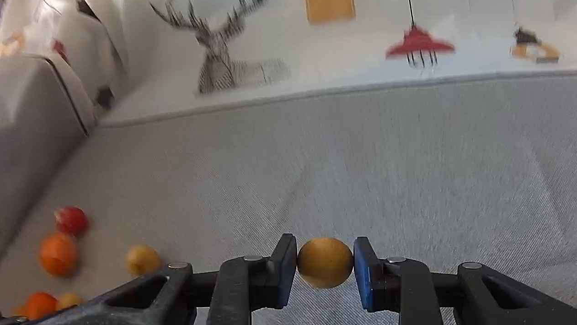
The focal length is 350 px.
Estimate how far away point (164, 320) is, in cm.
6.0
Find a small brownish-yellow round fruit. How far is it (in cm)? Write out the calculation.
Location: (324, 260)
Edge pixels: (325, 237), (325, 288)
Apparent size = 288 − 237 = 51 px
Real size ≈ 2.0 cm
Depth = focal length × real size ÷ apparent size = 350 × 2.0 ÷ 51 = 13.7 cm
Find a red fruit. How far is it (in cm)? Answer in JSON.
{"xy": [71, 220], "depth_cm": 25.5}
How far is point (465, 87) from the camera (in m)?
0.308
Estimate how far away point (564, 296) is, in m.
0.154
